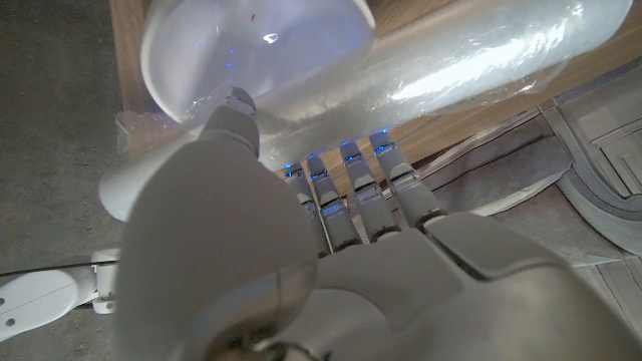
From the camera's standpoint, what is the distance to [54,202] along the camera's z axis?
2.039ft

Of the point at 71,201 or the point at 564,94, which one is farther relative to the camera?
the point at 71,201

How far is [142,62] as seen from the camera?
0.110m

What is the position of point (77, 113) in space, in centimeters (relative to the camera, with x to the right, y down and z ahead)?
(-75.2, -21.3, 70.2)

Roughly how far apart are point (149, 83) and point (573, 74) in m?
0.639

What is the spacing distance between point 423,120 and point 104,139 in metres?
0.935

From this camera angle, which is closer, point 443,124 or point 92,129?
point 443,124

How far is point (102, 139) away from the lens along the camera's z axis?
71.6 centimetres

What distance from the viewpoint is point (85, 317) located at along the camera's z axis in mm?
592

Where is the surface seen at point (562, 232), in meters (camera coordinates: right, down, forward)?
(0.533, 0.089, 0.485)

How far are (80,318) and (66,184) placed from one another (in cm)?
34.6

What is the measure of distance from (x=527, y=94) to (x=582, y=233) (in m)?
0.292

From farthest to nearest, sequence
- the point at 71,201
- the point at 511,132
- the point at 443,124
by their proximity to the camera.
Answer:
the point at 71,201 > the point at 511,132 > the point at 443,124

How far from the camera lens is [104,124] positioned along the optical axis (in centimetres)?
73.0

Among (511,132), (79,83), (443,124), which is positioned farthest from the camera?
(79,83)

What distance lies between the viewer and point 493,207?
0.572 meters

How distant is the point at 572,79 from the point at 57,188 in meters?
1.250

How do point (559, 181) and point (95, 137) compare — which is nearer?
point (559, 181)

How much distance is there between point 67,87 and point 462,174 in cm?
123.2

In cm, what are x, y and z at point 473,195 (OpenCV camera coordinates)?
(42.9, 1.9, 61.1)

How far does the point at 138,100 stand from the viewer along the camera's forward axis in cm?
21.3

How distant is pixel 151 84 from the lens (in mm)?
119

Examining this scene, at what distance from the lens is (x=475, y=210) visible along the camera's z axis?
60.4 centimetres
